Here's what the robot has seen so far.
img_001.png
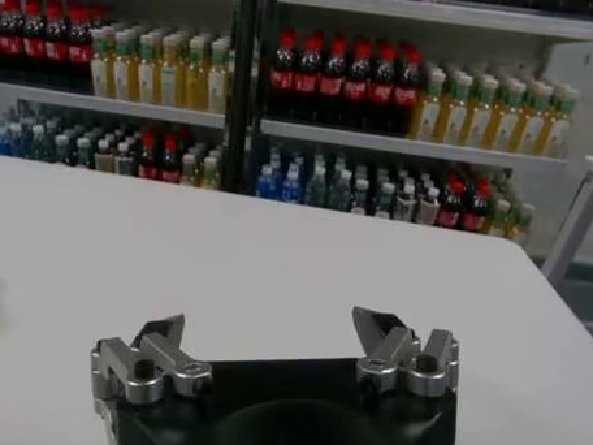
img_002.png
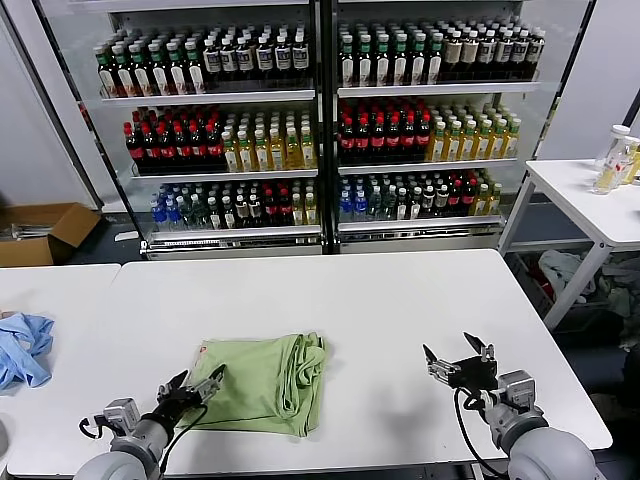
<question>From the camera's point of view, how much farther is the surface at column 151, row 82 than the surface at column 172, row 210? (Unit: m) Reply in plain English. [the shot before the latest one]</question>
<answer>The extra depth of the surface at column 151, row 82 over the surface at column 172, row 210 is 0.715 m.</answer>
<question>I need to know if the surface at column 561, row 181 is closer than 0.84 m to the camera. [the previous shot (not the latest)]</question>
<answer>no</answer>
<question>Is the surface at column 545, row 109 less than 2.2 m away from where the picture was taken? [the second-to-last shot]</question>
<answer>yes</answer>
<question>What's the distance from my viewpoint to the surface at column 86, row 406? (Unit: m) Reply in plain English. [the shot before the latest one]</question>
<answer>Looking through the camera, the surface at column 86, row 406 is about 0.279 m away.</answer>
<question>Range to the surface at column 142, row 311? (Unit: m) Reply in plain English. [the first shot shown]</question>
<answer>The surface at column 142, row 311 is at a depth of 0.370 m.</answer>
